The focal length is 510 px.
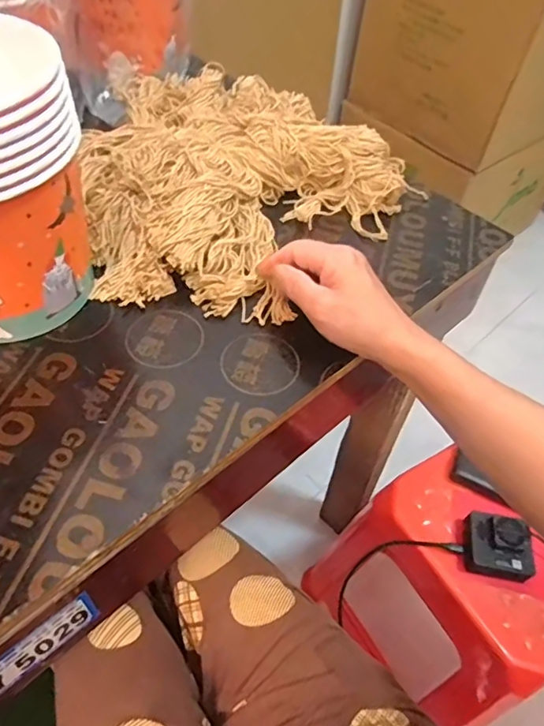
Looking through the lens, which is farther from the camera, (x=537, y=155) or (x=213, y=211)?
(x=537, y=155)

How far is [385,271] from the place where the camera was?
497 millimetres

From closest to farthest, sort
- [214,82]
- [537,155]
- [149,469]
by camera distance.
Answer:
[149,469] → [214,82] → [537,155]

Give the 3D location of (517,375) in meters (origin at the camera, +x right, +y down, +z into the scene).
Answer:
(0.758, 0.038, 1.584)

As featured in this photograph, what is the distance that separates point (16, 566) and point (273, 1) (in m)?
1.416

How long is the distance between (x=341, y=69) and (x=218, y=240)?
3.871ft

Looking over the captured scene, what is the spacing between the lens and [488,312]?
1586 millimetres

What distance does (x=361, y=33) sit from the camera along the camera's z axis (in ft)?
4.205

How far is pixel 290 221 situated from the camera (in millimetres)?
531

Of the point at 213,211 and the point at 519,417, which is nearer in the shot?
the point at 519,417

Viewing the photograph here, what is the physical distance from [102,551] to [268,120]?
44.2 centimetres

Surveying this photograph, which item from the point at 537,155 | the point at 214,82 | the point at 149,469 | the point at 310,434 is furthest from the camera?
the point at 537,155

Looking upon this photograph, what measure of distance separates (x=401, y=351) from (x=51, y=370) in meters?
0.269

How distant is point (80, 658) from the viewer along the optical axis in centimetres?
46.7

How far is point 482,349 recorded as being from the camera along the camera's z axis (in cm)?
157.1

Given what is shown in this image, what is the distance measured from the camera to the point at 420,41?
117.6 cm

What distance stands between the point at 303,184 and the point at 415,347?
0.258 metres

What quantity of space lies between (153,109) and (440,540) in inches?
25.86

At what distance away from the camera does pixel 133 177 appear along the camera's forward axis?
1.542 ft

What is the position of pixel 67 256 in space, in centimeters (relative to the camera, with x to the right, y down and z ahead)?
(-15.5, -8.1, 38.9)

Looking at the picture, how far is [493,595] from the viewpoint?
2.114ft

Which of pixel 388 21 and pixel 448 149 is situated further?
pixel 448 149

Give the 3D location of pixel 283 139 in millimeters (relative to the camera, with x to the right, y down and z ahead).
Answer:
(12, -231, 531)
